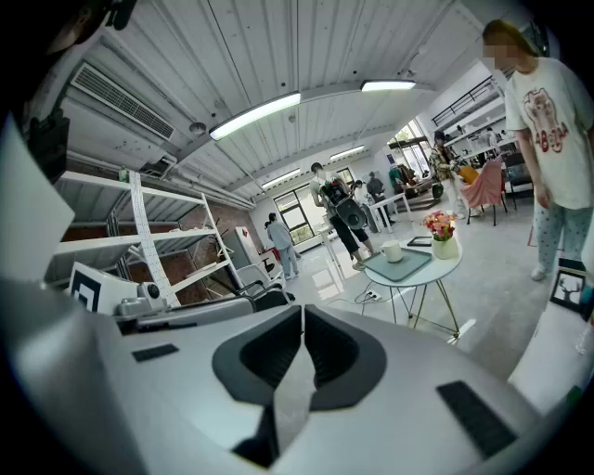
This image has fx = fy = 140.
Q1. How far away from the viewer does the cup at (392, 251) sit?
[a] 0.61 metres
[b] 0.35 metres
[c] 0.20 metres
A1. a

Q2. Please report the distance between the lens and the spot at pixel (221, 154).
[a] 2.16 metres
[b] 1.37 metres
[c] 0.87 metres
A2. a

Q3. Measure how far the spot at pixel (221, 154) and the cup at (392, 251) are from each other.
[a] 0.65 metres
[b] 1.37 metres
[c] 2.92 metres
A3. c

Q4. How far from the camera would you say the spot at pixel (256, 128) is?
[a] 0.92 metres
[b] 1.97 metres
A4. b

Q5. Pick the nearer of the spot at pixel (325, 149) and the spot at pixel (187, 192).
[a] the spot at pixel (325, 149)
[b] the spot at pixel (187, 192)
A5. b

